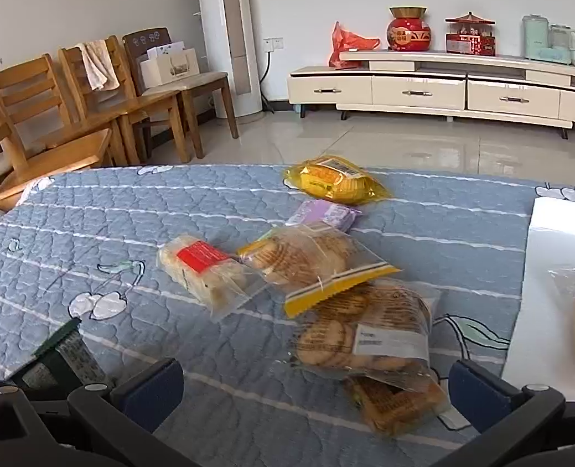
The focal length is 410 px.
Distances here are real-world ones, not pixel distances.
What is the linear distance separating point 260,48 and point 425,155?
154.5cm

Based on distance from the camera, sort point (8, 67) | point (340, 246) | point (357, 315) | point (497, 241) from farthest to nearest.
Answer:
1. point (8, 67)
2. point (497, 241)
3. point (340, 246)
4. point (357, 315)

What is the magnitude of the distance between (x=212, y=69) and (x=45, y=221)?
93.61 inches

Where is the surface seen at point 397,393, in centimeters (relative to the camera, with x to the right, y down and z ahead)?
(5.5, 8.1, 19.2)

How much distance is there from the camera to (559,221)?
1.032ft

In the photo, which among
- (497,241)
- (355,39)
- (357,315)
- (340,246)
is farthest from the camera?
(355,39)

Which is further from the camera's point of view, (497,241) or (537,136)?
(537,136)

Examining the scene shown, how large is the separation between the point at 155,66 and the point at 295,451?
2269 mm

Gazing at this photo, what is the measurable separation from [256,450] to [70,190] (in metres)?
0.57

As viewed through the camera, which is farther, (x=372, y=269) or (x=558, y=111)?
(x=558, y=111)

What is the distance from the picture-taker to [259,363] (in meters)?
0.25

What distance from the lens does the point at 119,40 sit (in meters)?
2.09

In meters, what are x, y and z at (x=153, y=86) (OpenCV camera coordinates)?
(-0.765, -0.836, 2.132)

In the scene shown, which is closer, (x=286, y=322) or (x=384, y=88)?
(x=286, y=322)

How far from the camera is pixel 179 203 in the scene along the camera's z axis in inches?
18.88

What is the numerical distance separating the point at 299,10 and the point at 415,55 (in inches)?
34.70

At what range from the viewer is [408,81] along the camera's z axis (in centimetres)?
218.4

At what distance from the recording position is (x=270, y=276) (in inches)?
10.85

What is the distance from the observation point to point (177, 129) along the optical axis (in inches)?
80.70

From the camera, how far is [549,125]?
207.4 cm

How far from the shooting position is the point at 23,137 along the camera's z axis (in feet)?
5.28

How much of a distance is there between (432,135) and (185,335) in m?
2.09

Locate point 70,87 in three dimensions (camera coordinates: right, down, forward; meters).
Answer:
(-1.102, -0.750, 1.775)
